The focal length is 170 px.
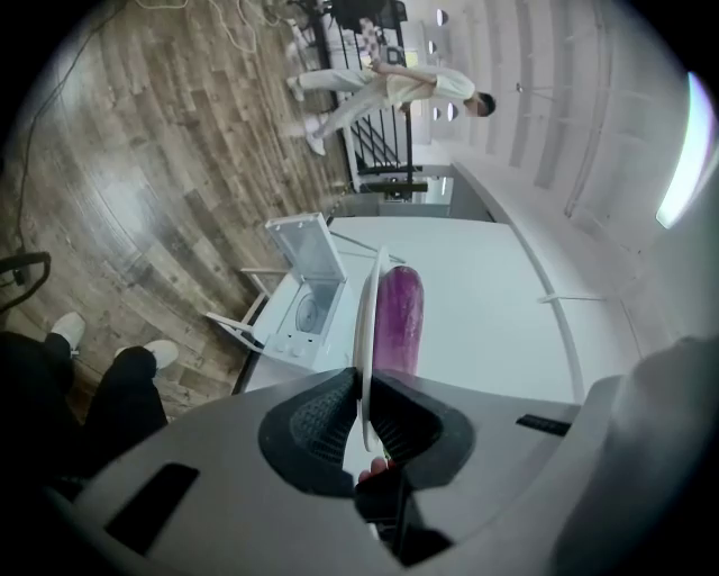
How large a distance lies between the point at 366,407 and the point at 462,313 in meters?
1.080

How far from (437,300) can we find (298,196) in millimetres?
1415

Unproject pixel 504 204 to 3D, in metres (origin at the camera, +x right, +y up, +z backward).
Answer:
(1.819, 1.042, -1.640)

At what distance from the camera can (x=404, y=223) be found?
5.333 feet

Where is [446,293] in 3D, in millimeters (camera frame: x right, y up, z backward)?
(576, -44, -1072)

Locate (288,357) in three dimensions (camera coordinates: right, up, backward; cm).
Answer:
(-26.3, -25.6, -56.1)

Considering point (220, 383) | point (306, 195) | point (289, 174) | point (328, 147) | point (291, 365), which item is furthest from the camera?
point (328, 147)

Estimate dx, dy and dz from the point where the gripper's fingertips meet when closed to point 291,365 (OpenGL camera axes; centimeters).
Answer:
(-26.7, -24.0, -46.6)

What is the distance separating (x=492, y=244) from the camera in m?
1.304

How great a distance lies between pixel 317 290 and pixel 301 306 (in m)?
0.128

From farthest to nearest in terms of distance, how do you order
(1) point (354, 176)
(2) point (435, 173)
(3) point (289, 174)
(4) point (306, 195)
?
(2) point (435, 173) > (1) point (354, 176) > (4) point (306, 195) > (3) point (289, 174)

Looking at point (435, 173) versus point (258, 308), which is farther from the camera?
point (435, 173)

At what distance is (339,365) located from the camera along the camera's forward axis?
2.521 feet

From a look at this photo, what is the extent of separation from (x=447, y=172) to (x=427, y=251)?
3.687 meters

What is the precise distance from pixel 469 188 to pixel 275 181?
3.506 metres

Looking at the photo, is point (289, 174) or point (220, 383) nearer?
point (220, 383)

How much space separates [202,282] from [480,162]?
503.9cm

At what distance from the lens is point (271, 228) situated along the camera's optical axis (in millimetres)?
583

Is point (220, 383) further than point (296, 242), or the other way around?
point (220, 383)

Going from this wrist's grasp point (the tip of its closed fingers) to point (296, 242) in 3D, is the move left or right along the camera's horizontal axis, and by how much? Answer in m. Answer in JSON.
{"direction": "left", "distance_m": 0.263}

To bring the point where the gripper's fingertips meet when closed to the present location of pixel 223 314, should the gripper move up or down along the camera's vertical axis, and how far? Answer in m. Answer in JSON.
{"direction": "down", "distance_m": 0.104}

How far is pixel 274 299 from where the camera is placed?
2.213 feet

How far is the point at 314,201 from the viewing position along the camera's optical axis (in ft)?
5.273

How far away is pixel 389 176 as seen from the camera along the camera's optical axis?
2.683 m

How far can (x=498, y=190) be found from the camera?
6.221ft

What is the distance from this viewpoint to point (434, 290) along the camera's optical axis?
43.14 inches

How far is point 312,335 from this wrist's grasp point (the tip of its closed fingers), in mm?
578
